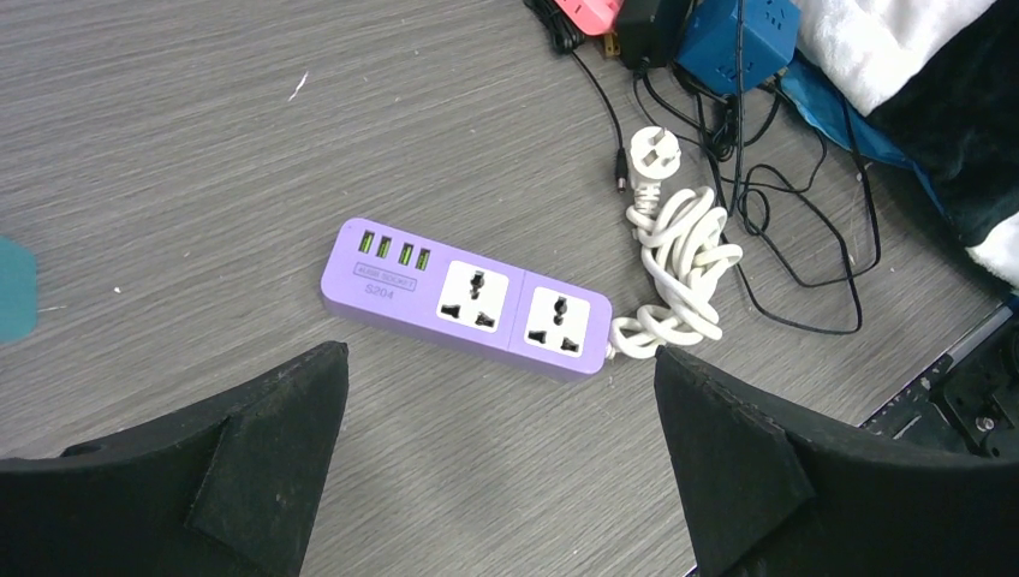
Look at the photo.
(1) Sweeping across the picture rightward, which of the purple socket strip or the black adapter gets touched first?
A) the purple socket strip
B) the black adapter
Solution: A) the purple socket strip
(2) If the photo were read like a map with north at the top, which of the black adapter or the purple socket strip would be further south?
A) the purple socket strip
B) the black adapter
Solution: A) the purple socket strip
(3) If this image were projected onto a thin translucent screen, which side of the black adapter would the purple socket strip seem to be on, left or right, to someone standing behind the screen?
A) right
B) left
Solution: A) right
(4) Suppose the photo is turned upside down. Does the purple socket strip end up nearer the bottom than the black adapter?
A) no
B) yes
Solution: A) no
